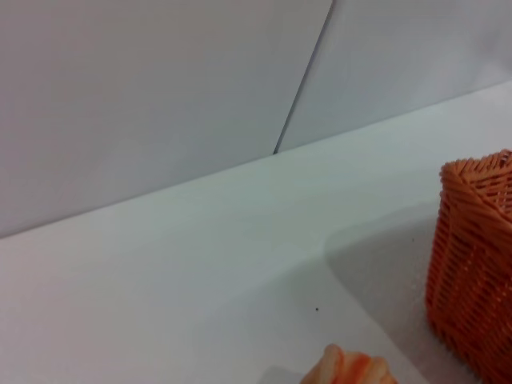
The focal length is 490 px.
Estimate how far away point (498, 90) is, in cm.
70.4
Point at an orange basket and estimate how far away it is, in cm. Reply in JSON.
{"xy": [475, 255], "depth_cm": 24.5}
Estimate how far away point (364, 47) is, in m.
0.39
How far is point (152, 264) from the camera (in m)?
0.28
